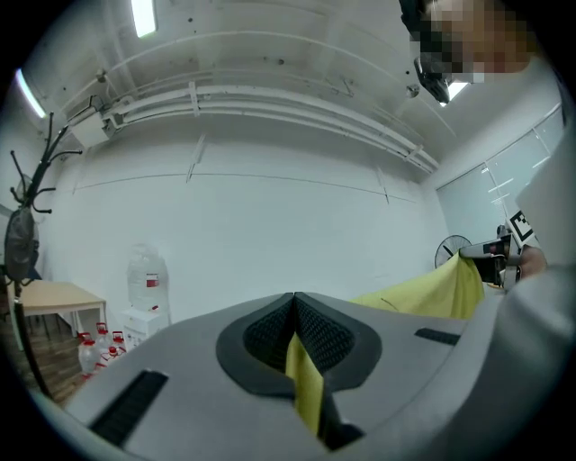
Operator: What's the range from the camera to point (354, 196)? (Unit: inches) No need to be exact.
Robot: 60 in.
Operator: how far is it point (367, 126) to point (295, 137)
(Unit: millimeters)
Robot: 927 mm.
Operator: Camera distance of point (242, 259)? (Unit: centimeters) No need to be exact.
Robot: 107 cm.
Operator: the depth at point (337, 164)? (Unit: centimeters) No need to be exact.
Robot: 163 cm.
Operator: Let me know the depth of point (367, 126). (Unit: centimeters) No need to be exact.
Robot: 129 cm.
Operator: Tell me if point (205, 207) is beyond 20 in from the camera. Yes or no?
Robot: Yes.
